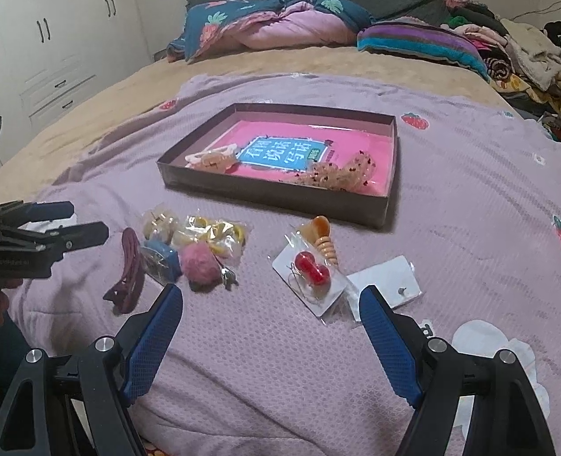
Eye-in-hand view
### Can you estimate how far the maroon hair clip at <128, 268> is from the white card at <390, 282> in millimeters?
257 mm

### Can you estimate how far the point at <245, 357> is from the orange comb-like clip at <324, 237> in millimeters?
127 mm

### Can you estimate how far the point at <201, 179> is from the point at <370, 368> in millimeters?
280 mm

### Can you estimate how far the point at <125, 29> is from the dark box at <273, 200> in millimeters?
2927 mm

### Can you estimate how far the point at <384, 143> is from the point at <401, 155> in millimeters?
47 mm

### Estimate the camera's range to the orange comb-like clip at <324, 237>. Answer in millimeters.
252 mm

